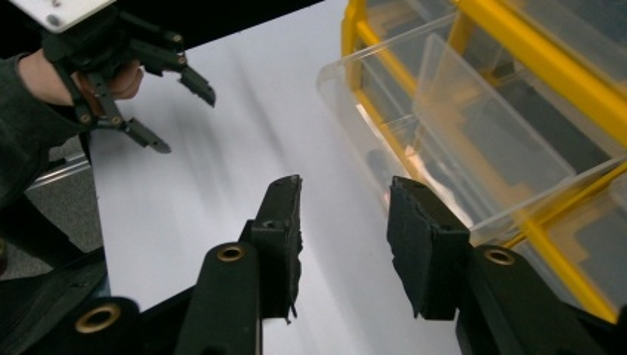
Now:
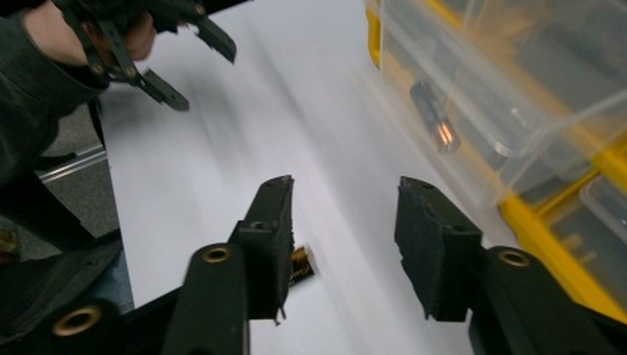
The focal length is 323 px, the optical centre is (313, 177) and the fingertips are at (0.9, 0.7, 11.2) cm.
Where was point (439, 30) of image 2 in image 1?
[399, 90]
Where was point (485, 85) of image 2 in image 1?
[439, 146]
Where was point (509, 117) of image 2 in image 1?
[457, 175]
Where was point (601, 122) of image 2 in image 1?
[525, 196]
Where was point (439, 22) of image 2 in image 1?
[399, 84]
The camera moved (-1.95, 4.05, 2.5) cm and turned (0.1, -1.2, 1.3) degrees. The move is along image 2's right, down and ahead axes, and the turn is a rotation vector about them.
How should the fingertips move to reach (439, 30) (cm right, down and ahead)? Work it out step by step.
In image 1: (399, 90)
Lens distortion: small
With the camera's turn undone = (399, 90) rotated by (-0.1, 1.2, -1.3) degrees = (404, 88)
Parallax in y = 88 - 30 = 58 px
Pixels from centre = 88 - 177 = -89 px
Depth = (focal length × move down - pixels from centre × move ahead) / parallax = (323 × 4.05 - (-89) × 2.5) / 58 = (1308.15 - (-222.5)) / 58 = 1530.65 / 58 = 26.4 cm
Right of the camera ≈ 10.5 cm
Down from the camera ≈ -12.1 cm
Offset = (right, down, depth) - fingertips = (10.5, -12.1, 26.4) - (0.9, 0.7, 11.2) = (9.6, -12.8, 15.2) cm
If I closed now, would that point be between the fingertips? no
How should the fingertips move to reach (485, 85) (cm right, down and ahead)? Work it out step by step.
In image 1: (439, 146)
Lens distortion: small
With the camera's turn undone = (439, 146) rotated by (-0.1, 1.2, -1.3) degrees = (446, 143)
Parallax in y = 143 - 85 = 58 px
Pixels from centre = 143 - 177 = -34 px
Depth = (focal length × move down - pixels from centre × move ahead) / parallax = (323 × 4.05 - (-34) × 2.5) / 58 = (1308.15 - (-85)) / 58 = 1393.15 / 58 = 24.0 cm
Right of the camera ≈ 12.9 cm
Down from the camera ≈ -7.0 cm
Offset = (right, down, depth) - fingertips = (12.9, -7.0, 24.0) - (0.9, 0.7, 11.2) = (12.0, -7.7, 12.8) cm
If I closed now, would that point be between the fingertips? no
